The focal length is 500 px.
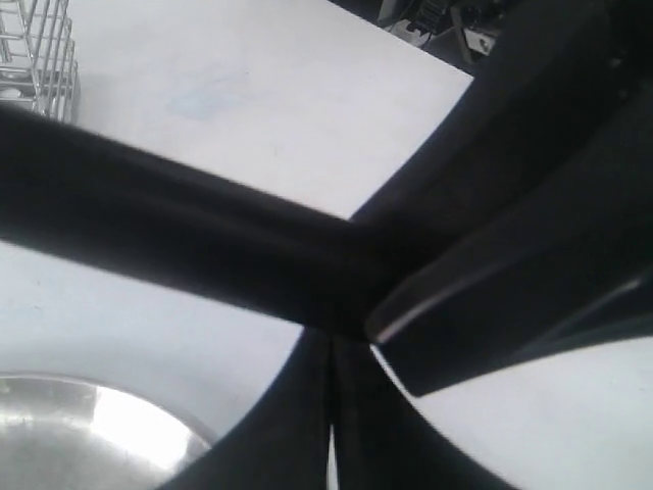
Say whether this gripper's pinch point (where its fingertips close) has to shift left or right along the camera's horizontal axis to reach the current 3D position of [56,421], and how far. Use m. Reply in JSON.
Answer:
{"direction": "left", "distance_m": 0.124}

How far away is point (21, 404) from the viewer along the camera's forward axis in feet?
0.76

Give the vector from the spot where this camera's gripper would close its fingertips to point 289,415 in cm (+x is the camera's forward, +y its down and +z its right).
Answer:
(-4.3, -0.2, -0.7)

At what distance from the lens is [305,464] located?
6.3 centimetres

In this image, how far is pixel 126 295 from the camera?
0.29m

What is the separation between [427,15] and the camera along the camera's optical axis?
10.378 feet

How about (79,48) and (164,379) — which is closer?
(164,379)

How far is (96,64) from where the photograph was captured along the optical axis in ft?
1.48

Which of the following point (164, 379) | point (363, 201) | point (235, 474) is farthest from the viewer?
point (363, 201)

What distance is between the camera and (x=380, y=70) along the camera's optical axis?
589mm

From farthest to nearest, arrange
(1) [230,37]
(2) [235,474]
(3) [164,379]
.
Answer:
(1) [230,37]
(3) [164,379]
(2) [235,474]

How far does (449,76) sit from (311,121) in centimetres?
24.5

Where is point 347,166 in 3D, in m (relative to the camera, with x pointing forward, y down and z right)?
(0.440, -0.049, 0.020)

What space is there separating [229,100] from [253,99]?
24mm

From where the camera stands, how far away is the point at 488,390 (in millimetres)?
306

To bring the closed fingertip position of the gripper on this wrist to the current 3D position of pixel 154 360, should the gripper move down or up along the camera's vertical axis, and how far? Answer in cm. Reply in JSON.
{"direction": "down", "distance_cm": 4.1}

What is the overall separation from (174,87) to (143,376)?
285 mm

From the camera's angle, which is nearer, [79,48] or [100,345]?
[100,345]

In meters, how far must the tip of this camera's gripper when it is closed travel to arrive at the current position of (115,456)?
0.16

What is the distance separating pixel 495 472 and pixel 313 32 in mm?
514

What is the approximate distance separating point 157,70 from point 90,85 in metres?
0.06

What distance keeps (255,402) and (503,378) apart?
15.6 cm

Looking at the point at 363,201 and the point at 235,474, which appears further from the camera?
the point at 363,201

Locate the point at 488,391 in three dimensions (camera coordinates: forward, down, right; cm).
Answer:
(30.6, 10.2, 9.9)

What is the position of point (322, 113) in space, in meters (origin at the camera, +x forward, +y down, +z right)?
(0.491, -0.106, -0.002)

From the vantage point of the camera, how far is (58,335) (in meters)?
0.26

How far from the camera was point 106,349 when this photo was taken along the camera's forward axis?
10.31 inches
